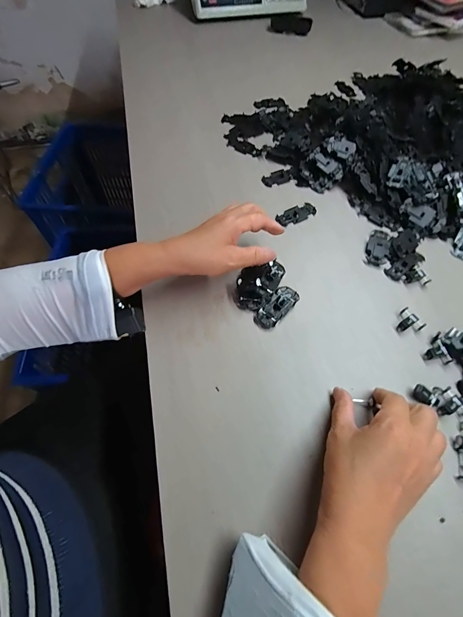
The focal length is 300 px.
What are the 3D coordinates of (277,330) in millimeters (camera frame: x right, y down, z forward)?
(56, 27, 368)

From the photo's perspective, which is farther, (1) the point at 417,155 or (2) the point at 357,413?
(1) the point at 417,155

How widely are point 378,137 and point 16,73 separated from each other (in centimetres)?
189.7

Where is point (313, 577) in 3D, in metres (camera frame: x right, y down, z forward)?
(0.056, 0.184, 0.204)

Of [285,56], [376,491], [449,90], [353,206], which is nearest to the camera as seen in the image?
[376,491]

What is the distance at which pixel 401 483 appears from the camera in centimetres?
23.1

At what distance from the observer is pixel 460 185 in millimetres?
459

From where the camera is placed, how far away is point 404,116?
0.491 meters

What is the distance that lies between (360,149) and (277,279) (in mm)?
280

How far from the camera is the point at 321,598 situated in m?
0.195

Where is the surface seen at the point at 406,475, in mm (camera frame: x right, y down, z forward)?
(137, 131, 234)

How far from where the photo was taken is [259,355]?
0.350m

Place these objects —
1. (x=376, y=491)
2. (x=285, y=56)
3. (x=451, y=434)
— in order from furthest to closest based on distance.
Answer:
(x=285, y=56), (x=451, y=434), (x=376, y=491)

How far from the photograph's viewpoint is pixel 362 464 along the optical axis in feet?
0.781

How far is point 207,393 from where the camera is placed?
13.20 inches

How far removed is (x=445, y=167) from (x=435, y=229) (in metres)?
0.140

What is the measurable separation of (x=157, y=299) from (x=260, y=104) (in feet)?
1.688

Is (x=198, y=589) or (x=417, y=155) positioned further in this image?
(x=417, y=155)

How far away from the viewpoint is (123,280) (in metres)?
0.318

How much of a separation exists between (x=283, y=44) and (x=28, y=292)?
90.8 centimetres

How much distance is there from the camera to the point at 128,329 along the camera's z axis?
0.338m

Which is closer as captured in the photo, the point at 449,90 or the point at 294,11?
the point at 449,90

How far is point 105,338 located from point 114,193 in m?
1.233
